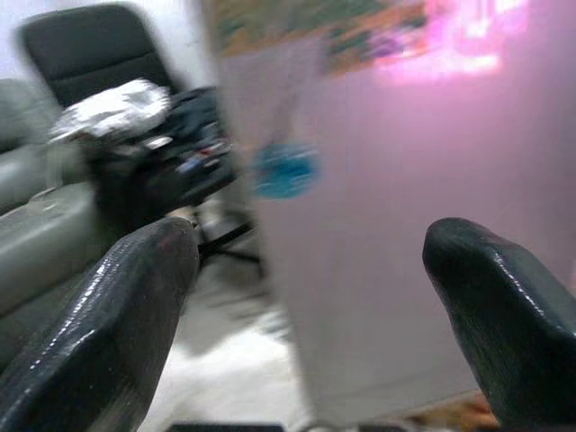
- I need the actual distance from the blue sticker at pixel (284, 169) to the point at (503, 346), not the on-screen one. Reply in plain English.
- Around 0.359 metres, point to point.
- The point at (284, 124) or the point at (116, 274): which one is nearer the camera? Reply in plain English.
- The point at (116, 274), it seems.
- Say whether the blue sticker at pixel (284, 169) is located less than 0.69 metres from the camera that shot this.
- Yes
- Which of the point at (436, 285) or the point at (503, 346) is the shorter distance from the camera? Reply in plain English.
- Going with the point at (503, 346).
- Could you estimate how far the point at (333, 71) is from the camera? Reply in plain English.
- 0.377 metres.
